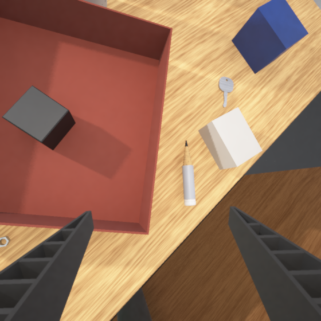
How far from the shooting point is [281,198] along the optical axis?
0.679 metres

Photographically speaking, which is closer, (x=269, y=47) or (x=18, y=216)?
(x=18, y=216)

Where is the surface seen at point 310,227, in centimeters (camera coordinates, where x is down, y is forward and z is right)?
(17.1, 50.1, 38.1)

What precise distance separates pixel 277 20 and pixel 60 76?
0.313m

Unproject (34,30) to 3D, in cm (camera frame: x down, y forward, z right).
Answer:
(-17.0, 25.8, -16.5)

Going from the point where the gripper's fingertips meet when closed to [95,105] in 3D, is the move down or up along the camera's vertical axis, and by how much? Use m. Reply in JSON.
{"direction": "up", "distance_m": 0.107}

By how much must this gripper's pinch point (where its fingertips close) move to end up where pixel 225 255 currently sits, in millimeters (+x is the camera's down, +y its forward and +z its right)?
(274, 522, 211)

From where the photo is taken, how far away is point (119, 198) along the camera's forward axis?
0.833ft

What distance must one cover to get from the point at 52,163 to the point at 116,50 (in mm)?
180

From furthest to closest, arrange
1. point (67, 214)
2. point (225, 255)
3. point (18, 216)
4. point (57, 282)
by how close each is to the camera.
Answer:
1. point (225, 255)
2. point (67, 214)
3. point (18, 216)
4. point (57, 282)

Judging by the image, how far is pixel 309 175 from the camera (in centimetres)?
67.1

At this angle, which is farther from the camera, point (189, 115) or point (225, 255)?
point (225, 255)

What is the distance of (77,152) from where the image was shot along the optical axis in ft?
0.818

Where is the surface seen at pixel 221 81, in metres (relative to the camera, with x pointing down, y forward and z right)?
(-0.127, 0.318, 0.098)

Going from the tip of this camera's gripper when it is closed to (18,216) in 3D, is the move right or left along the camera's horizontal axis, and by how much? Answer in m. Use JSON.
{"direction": "left", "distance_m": 0.152}

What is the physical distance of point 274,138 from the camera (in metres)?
0.332

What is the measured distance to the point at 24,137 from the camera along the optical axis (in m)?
0.237

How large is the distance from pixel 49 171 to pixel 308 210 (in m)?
0.643

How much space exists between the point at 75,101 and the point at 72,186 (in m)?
0.110

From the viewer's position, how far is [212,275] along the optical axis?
60.7cm

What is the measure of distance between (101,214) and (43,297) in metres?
0.183

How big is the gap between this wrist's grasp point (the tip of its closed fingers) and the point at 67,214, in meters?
0.166

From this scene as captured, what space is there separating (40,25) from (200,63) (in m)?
0.229

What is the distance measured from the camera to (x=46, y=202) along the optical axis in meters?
0.233

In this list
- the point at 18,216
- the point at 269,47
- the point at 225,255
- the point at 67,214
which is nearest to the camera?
the point at 18,216

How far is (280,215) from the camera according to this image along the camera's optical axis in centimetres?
61.3
